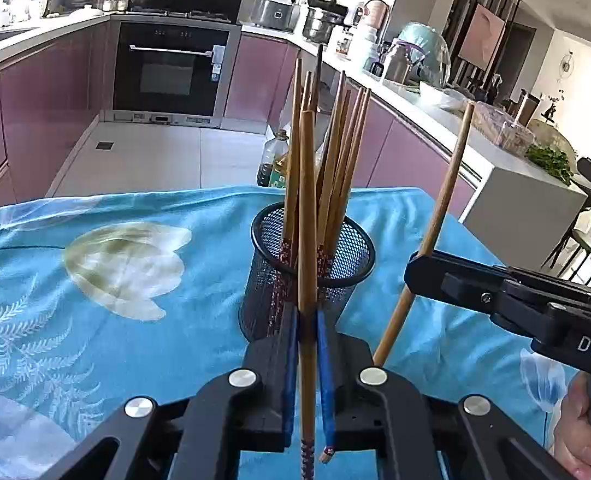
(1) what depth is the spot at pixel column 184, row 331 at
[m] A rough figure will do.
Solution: Its depth is about 0.26 m.
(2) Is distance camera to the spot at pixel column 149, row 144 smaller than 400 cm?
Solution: Yes
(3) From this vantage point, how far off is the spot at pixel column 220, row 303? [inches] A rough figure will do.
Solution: Roughly 11 in from the viewpoint.
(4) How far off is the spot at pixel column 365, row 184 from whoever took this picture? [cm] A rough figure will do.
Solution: Close to 115 cm.
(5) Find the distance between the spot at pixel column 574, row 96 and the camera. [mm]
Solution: Somewhere near 3099 mm.
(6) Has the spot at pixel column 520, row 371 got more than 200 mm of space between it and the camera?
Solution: Yes
